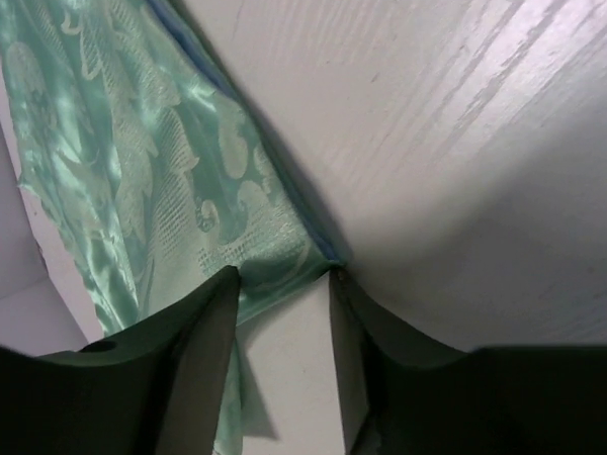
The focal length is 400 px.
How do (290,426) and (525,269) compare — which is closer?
(525,269)

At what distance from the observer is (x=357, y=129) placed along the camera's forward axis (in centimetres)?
11.8

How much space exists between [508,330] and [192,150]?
13.3 centimetres

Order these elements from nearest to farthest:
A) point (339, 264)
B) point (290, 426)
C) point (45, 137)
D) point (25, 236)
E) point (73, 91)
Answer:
point (339, 264) → point (290, 426) → point (73, 91) → point (45, 137) → point (25, 236)

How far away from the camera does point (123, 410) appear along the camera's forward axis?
52 mm

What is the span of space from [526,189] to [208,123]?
113 millimetres

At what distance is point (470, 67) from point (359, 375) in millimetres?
71

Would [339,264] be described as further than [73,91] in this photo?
No

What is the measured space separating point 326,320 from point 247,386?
122 millimetres

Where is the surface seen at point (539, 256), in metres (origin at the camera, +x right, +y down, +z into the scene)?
(0.056, 0.007, 0.093)

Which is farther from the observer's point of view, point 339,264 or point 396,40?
point 339,264

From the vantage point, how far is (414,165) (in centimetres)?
10.9

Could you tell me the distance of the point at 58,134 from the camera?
1.056 ft

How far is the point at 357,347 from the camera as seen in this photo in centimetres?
7.7

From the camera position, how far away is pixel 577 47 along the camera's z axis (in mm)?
74

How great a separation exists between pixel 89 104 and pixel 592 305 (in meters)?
0.26

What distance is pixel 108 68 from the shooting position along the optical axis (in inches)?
7.74

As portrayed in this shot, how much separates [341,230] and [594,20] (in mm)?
87

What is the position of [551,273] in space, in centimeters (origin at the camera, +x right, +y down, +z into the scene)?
(5.9, 1.1, 9.3)

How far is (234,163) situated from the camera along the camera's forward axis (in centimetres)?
15.1

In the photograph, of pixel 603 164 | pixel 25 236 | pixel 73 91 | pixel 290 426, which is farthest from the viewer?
pixel 25 236

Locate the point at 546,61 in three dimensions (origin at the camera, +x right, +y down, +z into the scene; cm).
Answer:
(4.8, -3.3, 7.9)

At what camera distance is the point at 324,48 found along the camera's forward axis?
11.5 cm
